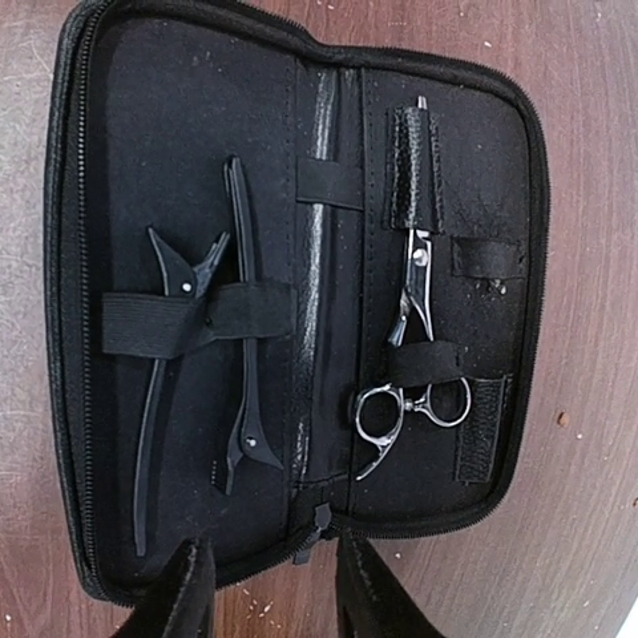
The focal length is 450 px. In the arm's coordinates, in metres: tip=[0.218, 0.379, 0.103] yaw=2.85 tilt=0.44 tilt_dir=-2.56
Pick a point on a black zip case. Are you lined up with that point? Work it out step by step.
Black zip case: at (275, 202)
Where the gripper would land: (224, 460)
Offset right in the image ≈ 0.024 m
Offset up in the image ≈ 0.090 m
Image right, in the arm's axes = (cos(yaw), sin(yaw)) = (cos(2.85), sin(2.85)) = (-0.958, 0.287)
Image up, in the arm's axes = (-sin(yaw), cos(yaw)) = (-0.287, -0.958)
Move = offset right * image right + offset up * image up = 0.024 * (-0.958, 0.287) + 0.090 * (-0.287, -0.958) = (-0.049, -0.079) m
Goal = tip + move = (0.218, 0.379) + (-0.049, -0.079) = (0.169, 0.300) m
Distance to move = sqrt((-0.049)^2 + (-0.079)^2) = 0.093 m
Lined up (within 0.02 m)? 0.093 >= 0.02, so no
